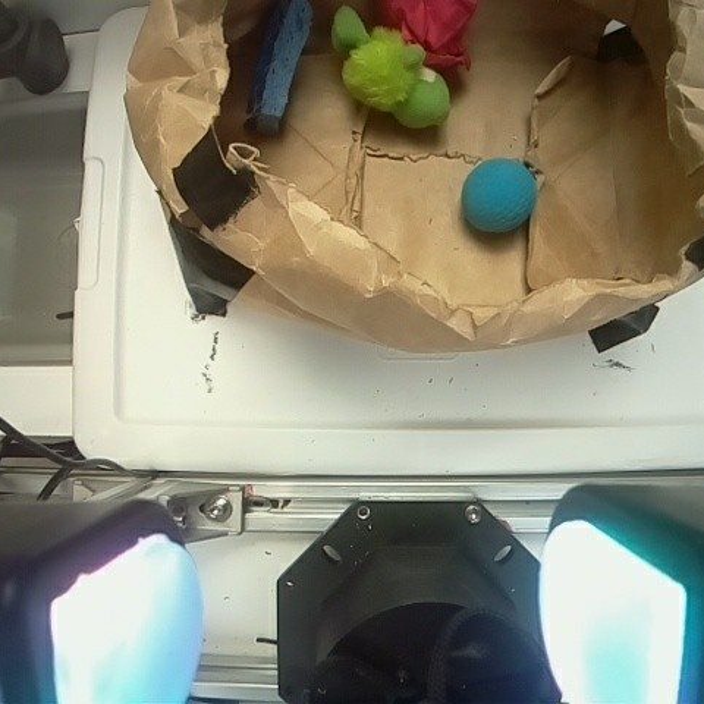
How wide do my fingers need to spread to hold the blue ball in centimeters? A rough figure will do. 4 centimetres.
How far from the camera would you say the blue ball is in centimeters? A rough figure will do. 25 centimetres.
